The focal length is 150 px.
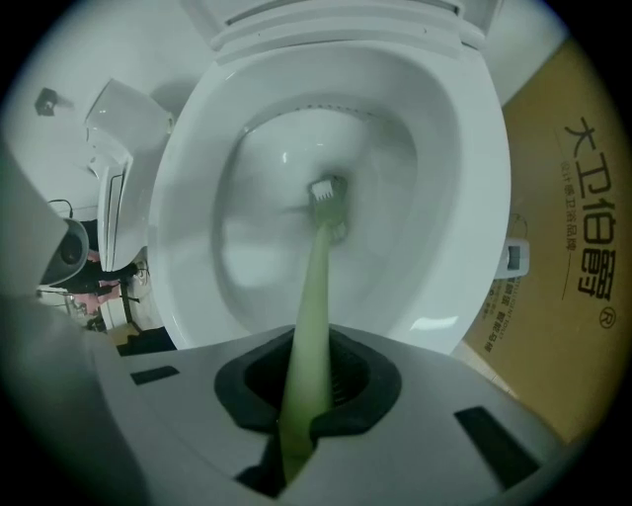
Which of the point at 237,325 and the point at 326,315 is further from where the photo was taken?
the point at 237,325

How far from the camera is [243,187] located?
0.754ft

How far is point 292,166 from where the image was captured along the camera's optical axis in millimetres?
256

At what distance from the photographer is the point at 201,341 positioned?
120 mm

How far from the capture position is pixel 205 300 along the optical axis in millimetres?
150

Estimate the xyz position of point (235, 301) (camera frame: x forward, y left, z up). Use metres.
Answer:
(0.206, 0.123, -0.084)

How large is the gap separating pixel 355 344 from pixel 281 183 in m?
0.27

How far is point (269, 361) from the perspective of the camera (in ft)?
0.22

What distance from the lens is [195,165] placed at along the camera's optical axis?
0.13 m

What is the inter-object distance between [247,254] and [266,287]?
6.5 cm

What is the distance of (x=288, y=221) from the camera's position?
0.28 metres

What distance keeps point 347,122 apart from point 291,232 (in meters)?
0.21

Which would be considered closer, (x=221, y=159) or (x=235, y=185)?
(x=221, y=159)

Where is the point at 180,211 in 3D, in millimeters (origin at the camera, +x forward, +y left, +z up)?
(133, 154, 41)

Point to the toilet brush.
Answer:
[314,288]

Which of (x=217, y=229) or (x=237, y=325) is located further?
(x=217, y=229)

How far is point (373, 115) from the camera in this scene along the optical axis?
15.1cm
